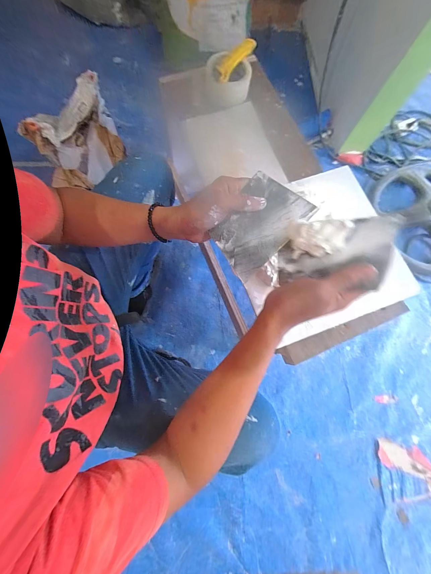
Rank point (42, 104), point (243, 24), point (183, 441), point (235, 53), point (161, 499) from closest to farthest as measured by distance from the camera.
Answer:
1. point (161, 499)
2. point (183, 441)
3. point (235, 53)
4. point (243, 24)
5. point (42, 104)

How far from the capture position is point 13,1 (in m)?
0.939

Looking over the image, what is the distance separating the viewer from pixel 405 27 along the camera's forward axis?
73.0 centimetres

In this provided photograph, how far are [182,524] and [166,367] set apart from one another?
60.9cm

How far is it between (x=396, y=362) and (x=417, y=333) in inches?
5.78

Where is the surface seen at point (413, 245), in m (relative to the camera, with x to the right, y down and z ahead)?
(0.792, -0.167, 0.976)

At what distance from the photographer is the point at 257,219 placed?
1.162 ft

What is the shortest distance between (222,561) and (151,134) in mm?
1484

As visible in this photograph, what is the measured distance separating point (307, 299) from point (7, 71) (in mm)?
1529

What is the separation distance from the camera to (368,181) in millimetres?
1069

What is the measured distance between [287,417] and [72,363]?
2.386 feet

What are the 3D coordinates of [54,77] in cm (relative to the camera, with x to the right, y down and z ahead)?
(-66.9, -87.1, 101.5)

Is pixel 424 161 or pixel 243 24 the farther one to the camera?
pixel 424 161

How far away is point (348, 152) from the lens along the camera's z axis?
105.1 centimetres

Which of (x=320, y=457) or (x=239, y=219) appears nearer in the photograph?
(x=239, y=219)

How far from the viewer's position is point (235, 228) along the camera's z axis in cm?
35.5

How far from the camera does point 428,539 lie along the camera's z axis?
73.5 cm

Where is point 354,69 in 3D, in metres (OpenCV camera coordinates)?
(0.510, -0.797, 0.894)

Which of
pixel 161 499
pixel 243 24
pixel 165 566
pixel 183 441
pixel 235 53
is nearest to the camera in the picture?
pixel 161 499

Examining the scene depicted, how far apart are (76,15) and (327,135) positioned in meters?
1.201

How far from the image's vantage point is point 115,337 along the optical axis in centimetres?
44.3

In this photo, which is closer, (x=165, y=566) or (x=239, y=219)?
(x=239, y=219)

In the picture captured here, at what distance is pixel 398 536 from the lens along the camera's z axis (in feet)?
2.393
